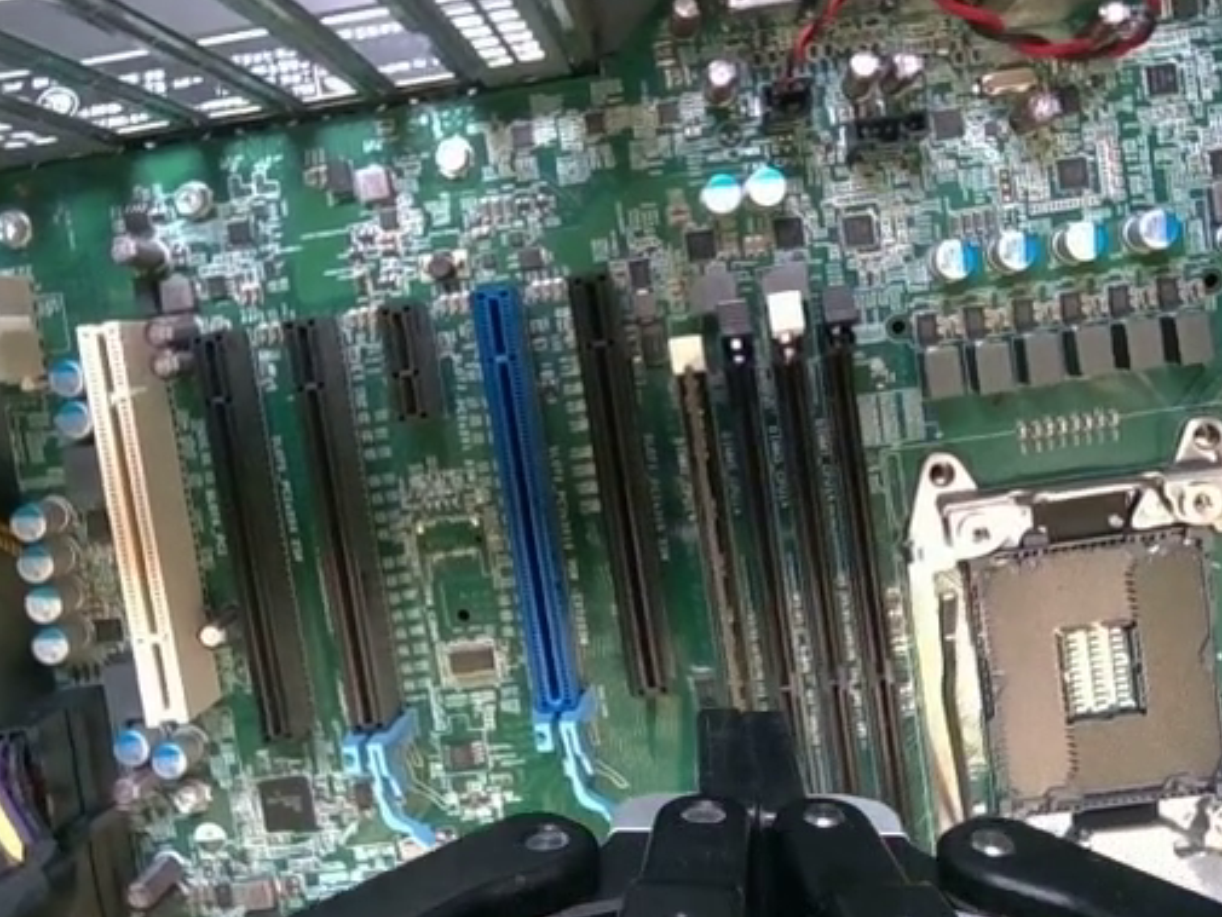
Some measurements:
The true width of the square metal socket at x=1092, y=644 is 4.3 cm.
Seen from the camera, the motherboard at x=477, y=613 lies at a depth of 21.2 cm.
